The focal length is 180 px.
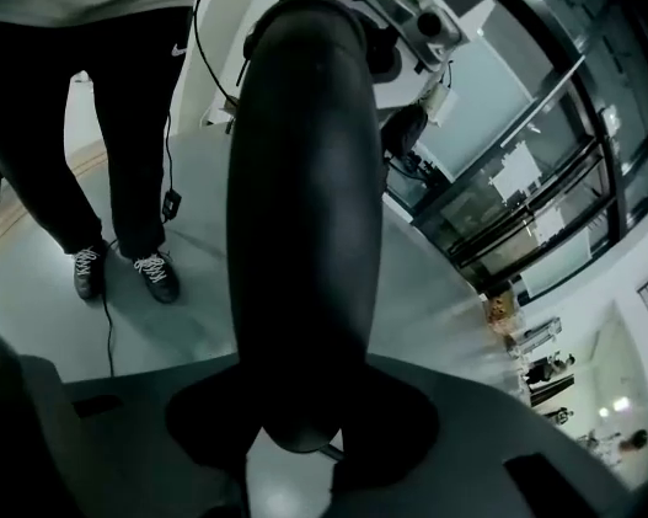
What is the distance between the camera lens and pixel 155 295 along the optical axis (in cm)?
47.1

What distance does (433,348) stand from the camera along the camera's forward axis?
1.184 metres

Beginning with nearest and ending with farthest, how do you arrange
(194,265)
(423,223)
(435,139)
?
(194,265)
(435,139)
(423,223)

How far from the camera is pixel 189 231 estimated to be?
659 millimetres

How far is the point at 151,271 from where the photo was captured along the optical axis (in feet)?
1.582

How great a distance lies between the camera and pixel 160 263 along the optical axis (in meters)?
0.512

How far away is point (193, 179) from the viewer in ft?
2.619

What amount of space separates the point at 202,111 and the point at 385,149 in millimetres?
1834

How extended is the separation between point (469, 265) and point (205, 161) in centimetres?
304.3

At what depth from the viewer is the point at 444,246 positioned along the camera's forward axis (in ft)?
7.325

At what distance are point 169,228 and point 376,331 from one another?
44.36 inches

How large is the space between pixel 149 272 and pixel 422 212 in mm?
2353

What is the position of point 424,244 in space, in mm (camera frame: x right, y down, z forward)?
(1198, -175, 2092)

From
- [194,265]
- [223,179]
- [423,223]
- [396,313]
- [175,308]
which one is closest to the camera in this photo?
[175,308]

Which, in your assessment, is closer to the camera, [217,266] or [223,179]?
[217,266]

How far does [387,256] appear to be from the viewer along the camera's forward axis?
4.755 feet

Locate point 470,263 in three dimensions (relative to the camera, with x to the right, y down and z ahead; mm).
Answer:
(1989, 62, 2214)

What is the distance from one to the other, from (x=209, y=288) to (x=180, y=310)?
0.435 ft

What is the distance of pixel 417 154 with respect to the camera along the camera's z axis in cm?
167.2

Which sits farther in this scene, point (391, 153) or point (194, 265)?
point (391, 153)

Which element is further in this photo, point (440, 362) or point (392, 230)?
point (392, 230)

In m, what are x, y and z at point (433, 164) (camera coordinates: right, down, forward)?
(1.147, -0.973, 1.690)

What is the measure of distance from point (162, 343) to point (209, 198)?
0.685m
